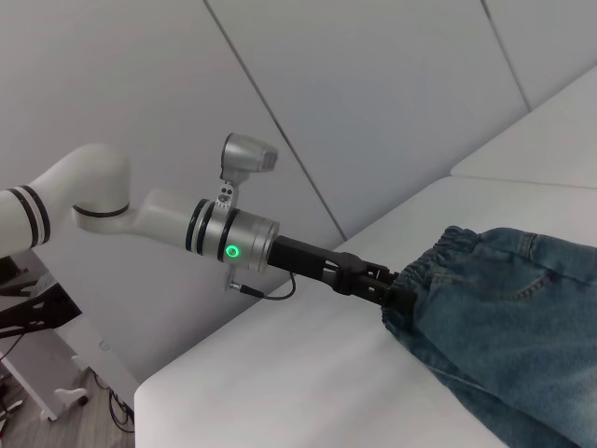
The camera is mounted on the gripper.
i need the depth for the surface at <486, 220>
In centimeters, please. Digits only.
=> 70.7
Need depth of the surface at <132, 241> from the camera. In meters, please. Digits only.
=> 0.836
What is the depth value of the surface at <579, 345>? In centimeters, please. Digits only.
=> 42.3
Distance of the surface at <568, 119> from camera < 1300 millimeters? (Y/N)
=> Y.
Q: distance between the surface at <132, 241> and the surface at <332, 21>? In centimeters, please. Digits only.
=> 43.9
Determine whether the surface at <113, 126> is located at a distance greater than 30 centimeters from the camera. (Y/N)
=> Y.
